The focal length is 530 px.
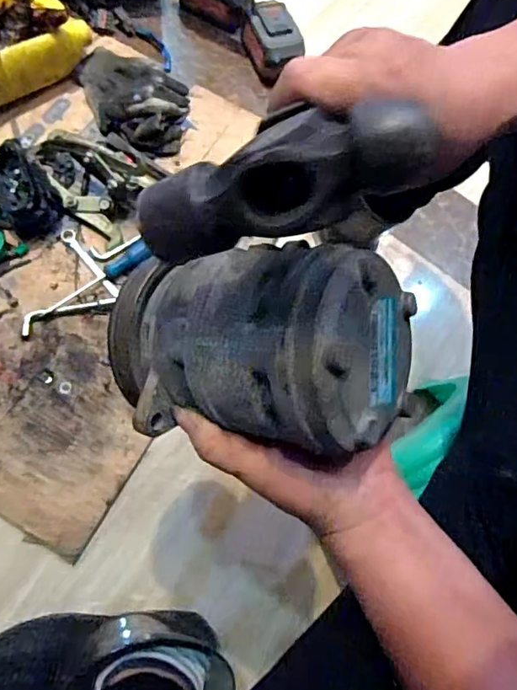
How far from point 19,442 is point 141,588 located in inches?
8.99

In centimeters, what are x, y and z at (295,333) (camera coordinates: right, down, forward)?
(1.5, -0.7, 24.1)

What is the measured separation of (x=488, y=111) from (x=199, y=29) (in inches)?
32.90

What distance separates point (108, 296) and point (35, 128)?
0.31 m

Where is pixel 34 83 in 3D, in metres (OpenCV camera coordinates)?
(-0.357, -0.414, 0.765)

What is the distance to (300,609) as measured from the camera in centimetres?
66.0

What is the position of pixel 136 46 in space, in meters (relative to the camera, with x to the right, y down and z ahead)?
(-0.220, -0.533, 0.864)

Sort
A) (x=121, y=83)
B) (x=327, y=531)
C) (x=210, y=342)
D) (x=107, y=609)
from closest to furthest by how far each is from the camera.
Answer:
(x=210, y=342) < (x=327, y=531) < (x=107, y=609) < (x=121, y=83)

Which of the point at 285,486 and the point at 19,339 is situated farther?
the point at 19,339

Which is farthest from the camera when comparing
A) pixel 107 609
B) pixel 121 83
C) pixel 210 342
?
pixel 121 83

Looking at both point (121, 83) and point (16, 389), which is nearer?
point (16, 389)

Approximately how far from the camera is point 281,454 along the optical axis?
0.30 meters

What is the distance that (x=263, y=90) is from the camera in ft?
2.88

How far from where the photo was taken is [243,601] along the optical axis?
0.66 m

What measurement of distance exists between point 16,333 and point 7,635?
34.5cm

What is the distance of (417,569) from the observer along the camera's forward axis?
0.29 meters

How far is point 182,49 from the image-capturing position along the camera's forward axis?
2.858ft

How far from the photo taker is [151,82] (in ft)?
2.67

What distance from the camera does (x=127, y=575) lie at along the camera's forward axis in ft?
2.11

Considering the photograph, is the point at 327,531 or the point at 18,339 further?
the point at 18,339

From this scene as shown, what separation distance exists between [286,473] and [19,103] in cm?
77.7

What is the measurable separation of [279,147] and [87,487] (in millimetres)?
586

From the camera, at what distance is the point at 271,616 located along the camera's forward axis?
653 mm
